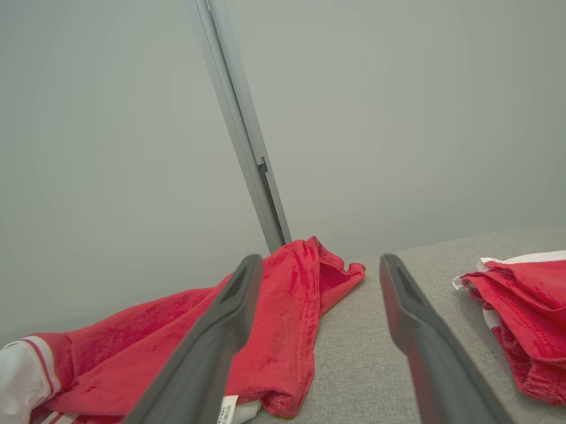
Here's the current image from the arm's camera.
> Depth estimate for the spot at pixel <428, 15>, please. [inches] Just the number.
21.9
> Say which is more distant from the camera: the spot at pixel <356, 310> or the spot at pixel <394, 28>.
spot at pixel <394, 28>
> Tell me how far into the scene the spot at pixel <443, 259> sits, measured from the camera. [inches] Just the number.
13.7
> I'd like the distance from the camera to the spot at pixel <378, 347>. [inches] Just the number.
9.3
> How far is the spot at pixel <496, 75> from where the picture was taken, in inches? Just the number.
22.2
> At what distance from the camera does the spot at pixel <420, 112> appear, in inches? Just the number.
24.0
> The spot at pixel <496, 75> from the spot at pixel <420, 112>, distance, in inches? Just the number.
6.4
